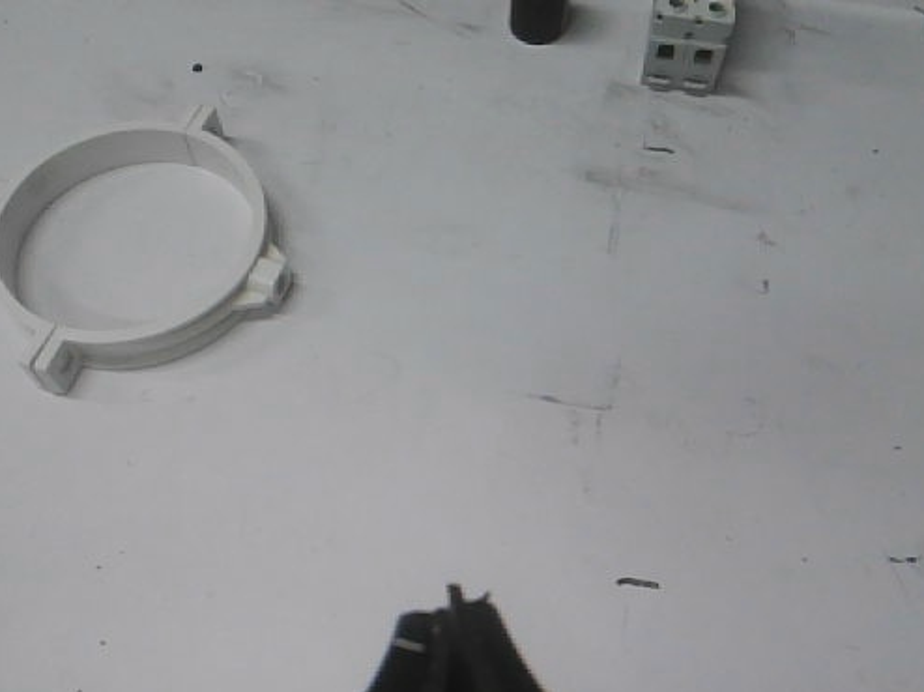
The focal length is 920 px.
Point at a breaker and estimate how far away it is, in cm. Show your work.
Location: (689, 28)
Edge pixels: (650, 38), (725, 49)
Size in pixels = sqrt((725 - 650)^2 + (49 - 38)^2) = 76 px
Physical size ≈ 3.5 cm
Depth = focal length * physical size / size in pixels = 920 * 3.5 / 76 = 42.4 cm
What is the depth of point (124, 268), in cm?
41.4
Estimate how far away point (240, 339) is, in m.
0.396
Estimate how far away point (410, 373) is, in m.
0.386
